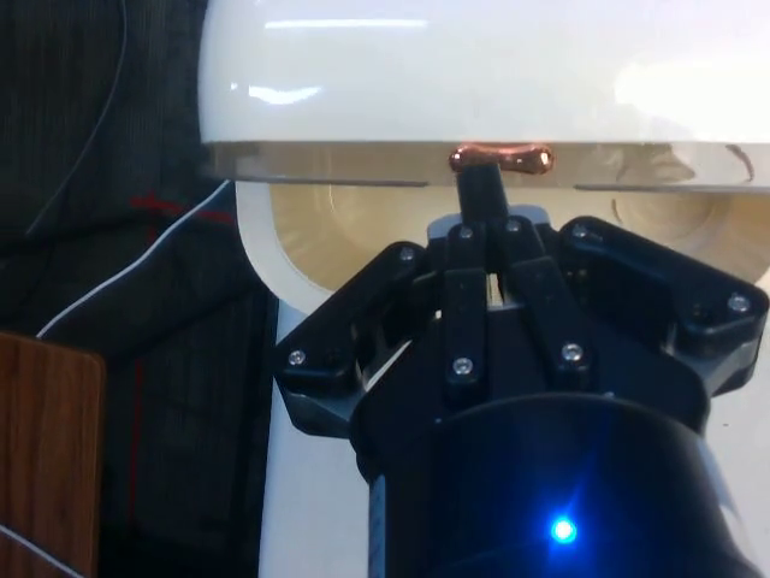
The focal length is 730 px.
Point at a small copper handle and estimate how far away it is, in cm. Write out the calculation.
Location: (531, 159)
Opposite edges: (450, 158), (554, 159)
Apparent span = √((554 − 450)² + (159 − 158)²) = 104 px
Real span ≈ 4.3 cm
Depth = focal length × real span ÷ apparent span = 730 × 4.3 ÷ 104 = 30.2 cm
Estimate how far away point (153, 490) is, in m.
1.68
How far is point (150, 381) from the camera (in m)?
1.60
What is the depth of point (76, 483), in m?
0.77
